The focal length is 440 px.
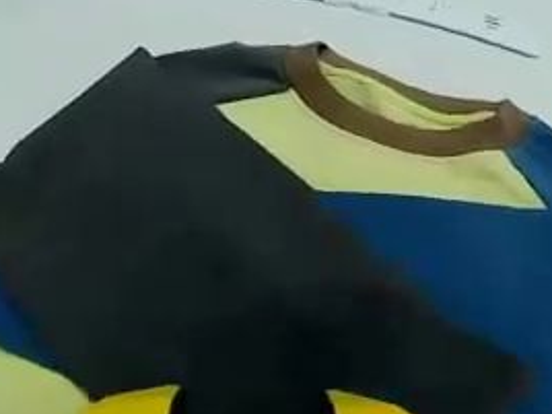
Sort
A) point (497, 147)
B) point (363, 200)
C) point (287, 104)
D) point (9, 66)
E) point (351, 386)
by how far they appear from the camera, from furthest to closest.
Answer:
point (9, 66)
point (287, 104)
point (497, 147)
point (363, 200)
point (351, 386)

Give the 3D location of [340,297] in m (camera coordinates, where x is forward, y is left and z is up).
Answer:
(0.148, -0.023, -0.032)

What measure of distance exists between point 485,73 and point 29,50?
0.340 metres

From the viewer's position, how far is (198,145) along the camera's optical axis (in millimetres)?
202

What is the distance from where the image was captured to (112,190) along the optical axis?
0.182 m

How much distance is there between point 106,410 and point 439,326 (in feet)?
0.355

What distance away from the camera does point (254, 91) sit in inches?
9.07

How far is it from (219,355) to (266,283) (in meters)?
0.031

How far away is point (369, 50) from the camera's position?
26.6cm

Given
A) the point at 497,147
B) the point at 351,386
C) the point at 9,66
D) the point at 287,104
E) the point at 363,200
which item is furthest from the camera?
the point at 9,66

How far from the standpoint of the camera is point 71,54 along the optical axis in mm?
283

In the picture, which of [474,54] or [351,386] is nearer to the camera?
[351,386]

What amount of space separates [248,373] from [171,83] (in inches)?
6.73

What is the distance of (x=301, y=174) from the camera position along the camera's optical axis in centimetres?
19.1

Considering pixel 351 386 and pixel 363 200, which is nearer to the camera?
pixel 351 386

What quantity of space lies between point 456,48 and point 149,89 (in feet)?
0.675

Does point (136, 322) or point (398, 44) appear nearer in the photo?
point (136, 322)

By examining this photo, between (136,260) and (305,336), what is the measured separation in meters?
0.070

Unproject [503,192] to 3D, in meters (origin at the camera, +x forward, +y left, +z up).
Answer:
(0.180, -0.104, 0.006)

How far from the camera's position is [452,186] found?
18.4 centimetres

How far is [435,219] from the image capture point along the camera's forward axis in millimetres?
171

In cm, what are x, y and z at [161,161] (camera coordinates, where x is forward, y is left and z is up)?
(19.4, 5.2, 2.1)

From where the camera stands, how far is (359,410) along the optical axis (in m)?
0.092
